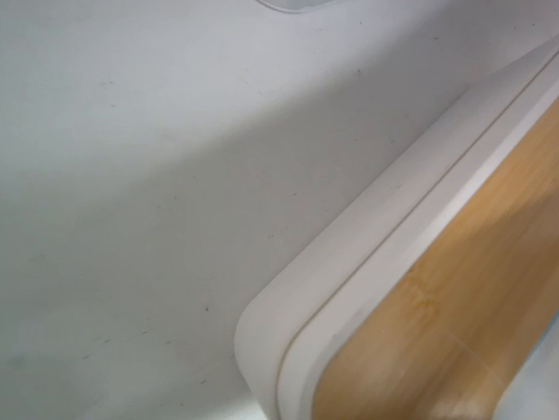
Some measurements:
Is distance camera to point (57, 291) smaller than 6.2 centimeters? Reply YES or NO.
NO.
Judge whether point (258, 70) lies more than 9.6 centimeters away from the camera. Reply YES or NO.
YES.
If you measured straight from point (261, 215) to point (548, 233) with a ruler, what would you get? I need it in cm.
9.7 centimeters.
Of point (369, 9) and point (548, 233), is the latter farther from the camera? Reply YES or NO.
NO.
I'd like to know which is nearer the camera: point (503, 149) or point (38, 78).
Point (503, 149).
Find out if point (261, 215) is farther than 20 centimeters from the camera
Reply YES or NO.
NO.
